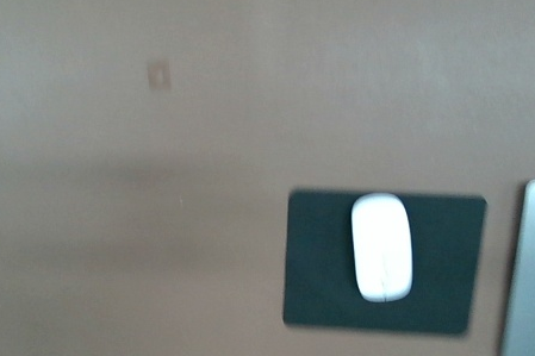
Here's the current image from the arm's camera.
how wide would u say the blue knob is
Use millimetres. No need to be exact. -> Not visible.
